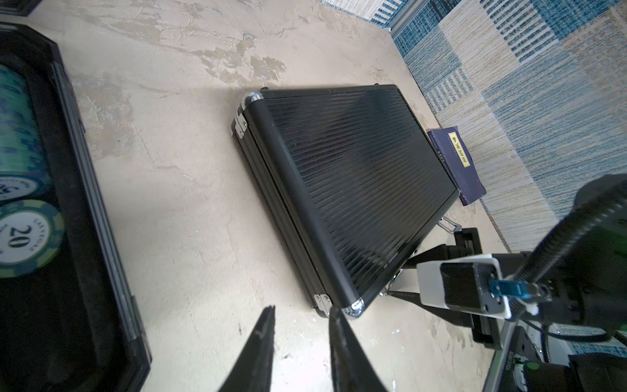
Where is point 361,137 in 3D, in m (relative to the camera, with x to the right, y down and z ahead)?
(0.072, -0.062, 0.272)

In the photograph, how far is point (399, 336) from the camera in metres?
0.27

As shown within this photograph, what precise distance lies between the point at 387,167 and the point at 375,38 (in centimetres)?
46.3

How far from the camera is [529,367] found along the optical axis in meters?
0.36

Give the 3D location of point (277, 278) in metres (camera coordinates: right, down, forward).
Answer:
(-0.025, 0.079, 0.212)

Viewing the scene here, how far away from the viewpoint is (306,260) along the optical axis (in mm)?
199

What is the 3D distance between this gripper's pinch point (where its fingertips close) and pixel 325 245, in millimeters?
93

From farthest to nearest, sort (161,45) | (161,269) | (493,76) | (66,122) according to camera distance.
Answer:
(493,76) → (161,45) → (161,269) → (66,122)

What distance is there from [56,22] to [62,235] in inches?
7.46

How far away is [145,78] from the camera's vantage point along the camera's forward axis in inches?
8.37

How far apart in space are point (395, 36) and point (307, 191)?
0.74 meters

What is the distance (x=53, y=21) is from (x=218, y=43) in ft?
0.48

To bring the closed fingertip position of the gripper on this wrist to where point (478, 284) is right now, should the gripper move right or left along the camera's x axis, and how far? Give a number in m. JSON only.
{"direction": "right", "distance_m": 0.128}

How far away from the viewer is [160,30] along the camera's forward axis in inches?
9.48

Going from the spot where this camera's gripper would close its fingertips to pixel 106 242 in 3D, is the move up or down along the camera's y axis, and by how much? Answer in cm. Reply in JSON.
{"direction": "up", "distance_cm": 2.4}

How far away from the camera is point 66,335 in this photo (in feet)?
0.40

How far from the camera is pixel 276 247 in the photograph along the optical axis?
22.2cm

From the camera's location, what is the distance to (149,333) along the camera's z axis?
0.15 meters

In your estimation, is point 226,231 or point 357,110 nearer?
point 226,231

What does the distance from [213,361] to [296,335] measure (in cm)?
7.2

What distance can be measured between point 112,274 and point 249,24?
0.34 metres

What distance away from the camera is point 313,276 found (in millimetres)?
199

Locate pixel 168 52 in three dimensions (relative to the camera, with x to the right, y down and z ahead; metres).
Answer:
(-0.145, -0.139, 0.237)

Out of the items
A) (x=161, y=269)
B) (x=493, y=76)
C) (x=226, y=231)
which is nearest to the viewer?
(x=161, y=269)

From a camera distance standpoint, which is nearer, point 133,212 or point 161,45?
point 133,212

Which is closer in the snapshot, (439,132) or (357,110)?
(357,110)

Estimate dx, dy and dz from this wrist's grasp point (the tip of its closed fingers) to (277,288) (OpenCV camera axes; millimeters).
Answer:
(-25, 37, 113)
